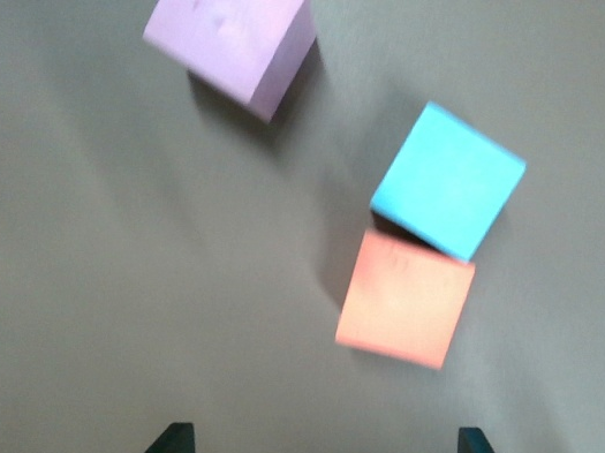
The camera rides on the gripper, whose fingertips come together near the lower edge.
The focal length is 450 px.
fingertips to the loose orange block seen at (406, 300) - 0.038 m to the right / 0.045 m up / 0.084 m forward.
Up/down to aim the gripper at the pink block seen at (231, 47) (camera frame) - Up.
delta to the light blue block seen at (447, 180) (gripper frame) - 0.058 m to the right / 0.108 m up / 0.078 m forward.
